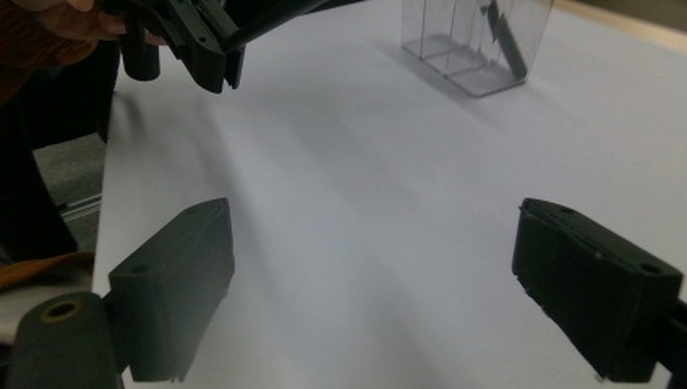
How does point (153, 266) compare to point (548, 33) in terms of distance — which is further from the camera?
point (548, 33)

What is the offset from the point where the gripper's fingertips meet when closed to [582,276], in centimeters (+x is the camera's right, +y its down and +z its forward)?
(3.8, 1.0, -4.4)

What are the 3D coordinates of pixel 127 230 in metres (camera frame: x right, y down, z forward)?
(-0.136, 0.023, 0.220)

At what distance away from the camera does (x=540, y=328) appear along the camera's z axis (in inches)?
6.22

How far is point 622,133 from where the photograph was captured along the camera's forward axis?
9.73 inches

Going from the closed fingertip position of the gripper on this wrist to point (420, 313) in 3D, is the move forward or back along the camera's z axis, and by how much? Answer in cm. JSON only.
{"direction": "forward", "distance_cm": 5.5}

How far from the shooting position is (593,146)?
24.0 centimetres

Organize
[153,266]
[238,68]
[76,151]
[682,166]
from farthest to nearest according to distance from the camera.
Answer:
[76,151]
[682,166]
[238,68]
[153,266]

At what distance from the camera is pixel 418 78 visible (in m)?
0.323

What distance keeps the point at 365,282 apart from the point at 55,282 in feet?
0.823

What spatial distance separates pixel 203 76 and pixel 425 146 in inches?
6.18

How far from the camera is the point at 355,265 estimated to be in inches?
7.46

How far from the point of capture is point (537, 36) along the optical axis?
0.274 meters

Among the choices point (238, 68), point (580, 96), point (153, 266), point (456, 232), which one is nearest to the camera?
point (153, 266)

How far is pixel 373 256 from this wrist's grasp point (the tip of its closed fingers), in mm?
85

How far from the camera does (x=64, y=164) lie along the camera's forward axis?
52.30 inches

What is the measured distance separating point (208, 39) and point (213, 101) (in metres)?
0.186

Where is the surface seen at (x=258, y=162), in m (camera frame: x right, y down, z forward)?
(-0.062, -0.023, 0.258)

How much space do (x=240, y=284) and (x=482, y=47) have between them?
0.781ft

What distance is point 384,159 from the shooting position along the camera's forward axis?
0.248 meters

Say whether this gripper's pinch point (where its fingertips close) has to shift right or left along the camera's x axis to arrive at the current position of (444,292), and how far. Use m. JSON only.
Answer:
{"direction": "right", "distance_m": 0.042}

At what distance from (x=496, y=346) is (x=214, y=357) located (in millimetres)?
127

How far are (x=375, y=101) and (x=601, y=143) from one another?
0.556 feet

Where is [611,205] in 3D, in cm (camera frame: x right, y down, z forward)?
(15.6, 0.7, 20.3)

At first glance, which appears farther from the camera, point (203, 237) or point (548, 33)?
point (548, 33)

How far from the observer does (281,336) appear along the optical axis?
0.165m

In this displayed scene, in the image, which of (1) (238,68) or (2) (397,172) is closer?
(1) (238,68)
